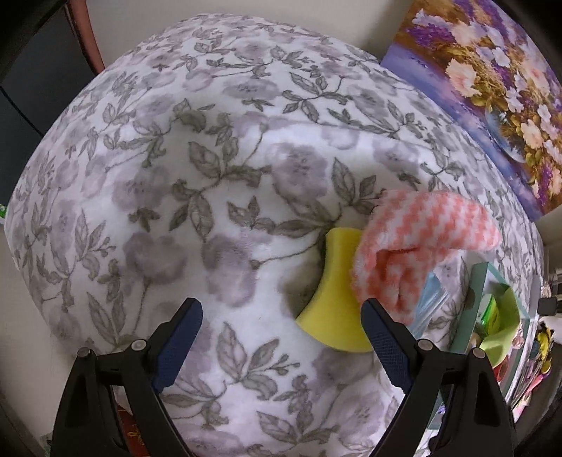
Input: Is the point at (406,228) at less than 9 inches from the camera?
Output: yes
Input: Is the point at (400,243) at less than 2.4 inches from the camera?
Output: no
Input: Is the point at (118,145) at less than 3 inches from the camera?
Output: no
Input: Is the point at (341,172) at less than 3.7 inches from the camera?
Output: no
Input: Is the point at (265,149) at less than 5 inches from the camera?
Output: no
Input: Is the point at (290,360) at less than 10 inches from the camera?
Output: yes
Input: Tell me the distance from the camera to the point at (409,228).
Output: It's roughly 5.4 inches from the lens.
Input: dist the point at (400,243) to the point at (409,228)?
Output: Approximately 0.6 inches.
